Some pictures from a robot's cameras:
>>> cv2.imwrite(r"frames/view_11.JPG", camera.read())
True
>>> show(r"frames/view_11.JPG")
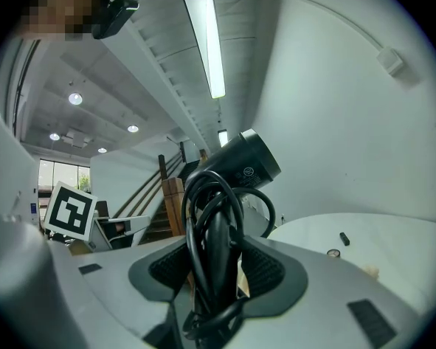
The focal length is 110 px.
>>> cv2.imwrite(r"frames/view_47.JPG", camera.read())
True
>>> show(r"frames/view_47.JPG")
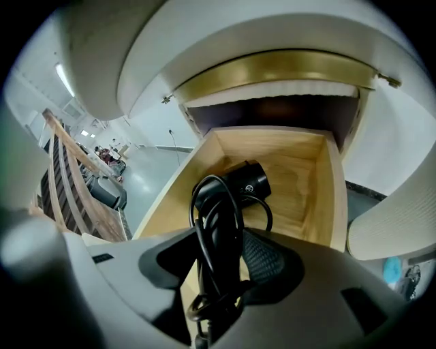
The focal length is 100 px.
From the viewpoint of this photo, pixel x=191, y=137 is 1.18 meters away.
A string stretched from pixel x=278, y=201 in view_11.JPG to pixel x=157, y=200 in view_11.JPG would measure 2.99 meters.
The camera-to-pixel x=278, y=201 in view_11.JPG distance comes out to 1.74 meters.
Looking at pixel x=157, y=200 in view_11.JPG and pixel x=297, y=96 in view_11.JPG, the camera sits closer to pixel x=297, y=96 in view_11.JPG.
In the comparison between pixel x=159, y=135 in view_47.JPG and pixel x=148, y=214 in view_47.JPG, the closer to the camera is pixel x=148, y=214 in view_47.JPG.
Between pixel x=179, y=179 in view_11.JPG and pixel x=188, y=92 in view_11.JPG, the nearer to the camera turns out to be pixel x=179, y=179 in view_11.JPG.
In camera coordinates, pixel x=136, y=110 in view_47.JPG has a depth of 1.31 meters.
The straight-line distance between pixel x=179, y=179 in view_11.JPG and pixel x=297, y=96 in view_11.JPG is 1.36 meters.
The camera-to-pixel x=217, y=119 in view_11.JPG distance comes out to 2.51 meters.
